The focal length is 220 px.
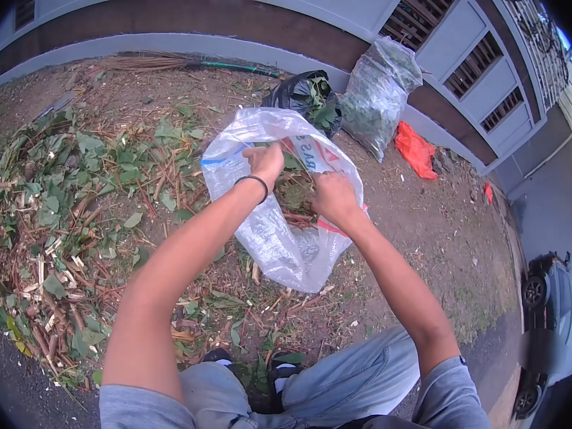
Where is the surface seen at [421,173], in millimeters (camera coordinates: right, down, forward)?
(1140, -340, 1569)

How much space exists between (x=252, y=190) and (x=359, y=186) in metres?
0.204

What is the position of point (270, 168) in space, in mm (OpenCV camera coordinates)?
(-25, -76, 357)

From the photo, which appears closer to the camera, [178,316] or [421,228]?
[178,316]

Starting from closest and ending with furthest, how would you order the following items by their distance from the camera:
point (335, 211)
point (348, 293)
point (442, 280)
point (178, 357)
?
1. point (335, 211)
2. point (178, 357)
3. point (348, 293)
4. point (442, 280)

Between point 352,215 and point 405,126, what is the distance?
1.706 metres

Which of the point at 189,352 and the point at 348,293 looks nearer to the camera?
the point at 189,352

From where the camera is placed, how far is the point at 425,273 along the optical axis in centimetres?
106.6

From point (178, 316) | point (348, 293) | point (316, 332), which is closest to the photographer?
point (178, 316)

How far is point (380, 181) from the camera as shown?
1237mm

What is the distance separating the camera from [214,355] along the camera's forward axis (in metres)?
0.512

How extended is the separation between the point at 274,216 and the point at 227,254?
0.937 ft

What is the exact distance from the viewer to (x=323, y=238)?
0.429 meters

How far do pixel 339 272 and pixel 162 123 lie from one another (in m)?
0.995

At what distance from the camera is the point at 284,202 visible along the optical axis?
56.9cm

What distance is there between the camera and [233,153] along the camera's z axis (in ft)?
1.634

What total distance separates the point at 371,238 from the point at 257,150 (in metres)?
0.258

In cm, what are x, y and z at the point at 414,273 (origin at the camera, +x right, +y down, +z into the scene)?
(19.9, 9.1, 28.9)

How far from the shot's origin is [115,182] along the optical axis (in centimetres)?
61.0

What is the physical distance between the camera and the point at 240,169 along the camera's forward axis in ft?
1.615

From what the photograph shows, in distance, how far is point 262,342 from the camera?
1.991 feet

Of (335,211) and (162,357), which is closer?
(162,357)

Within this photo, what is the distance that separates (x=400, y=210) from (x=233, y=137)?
1.104 m
